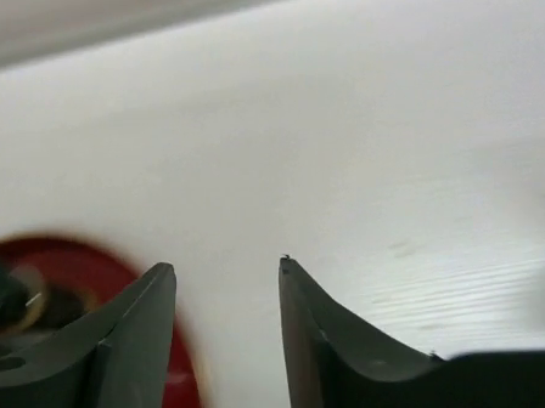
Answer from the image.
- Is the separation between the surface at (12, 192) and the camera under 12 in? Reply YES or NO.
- NO
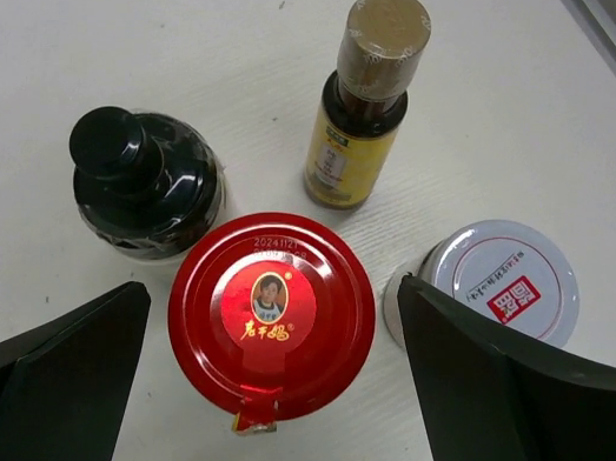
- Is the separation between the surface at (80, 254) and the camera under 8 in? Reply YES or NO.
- NO
